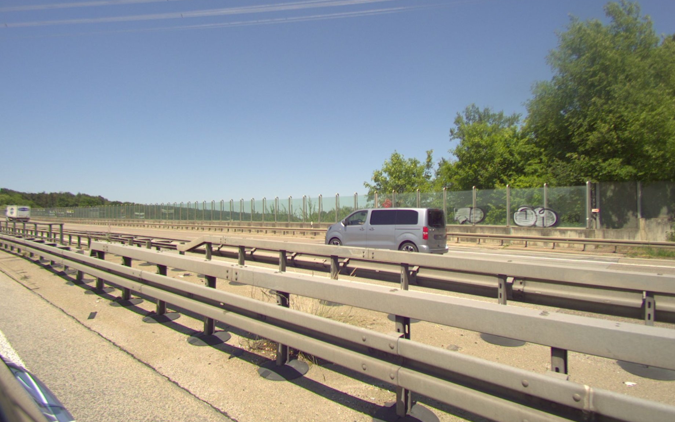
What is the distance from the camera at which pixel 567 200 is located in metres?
20.7

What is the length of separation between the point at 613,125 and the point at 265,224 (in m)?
28.9

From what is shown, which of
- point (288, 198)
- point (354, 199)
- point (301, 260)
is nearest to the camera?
point (301, 260)

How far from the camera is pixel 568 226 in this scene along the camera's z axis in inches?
811

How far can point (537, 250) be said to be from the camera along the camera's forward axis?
10.9 meters

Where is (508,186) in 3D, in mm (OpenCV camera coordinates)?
(10434, -1485, 22649)

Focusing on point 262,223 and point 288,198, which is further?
point 262,223

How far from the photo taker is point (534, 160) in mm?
24671

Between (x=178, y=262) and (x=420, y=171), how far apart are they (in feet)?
88.2

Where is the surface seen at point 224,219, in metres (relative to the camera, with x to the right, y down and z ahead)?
(-13.20, 0.97, 42.54)

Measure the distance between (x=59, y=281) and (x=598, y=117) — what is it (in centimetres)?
2490

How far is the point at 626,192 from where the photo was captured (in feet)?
68.2

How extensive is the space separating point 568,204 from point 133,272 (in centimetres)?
2148

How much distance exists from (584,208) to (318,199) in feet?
64.3

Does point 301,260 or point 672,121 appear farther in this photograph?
point 672,121

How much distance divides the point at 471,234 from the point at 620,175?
56.3 ft

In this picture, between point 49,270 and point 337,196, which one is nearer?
point 49,270

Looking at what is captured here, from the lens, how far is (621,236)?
20616mm

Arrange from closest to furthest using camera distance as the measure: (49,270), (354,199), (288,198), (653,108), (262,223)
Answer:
(49,270) → (653,108) → (354,199) → (288,198) → (262,223)

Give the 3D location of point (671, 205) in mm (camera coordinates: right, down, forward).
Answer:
(18224, -283, 20461)

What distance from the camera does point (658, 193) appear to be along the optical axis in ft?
67.6

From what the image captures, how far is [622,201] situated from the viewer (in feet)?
68.4

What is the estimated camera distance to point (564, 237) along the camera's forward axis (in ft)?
67.6
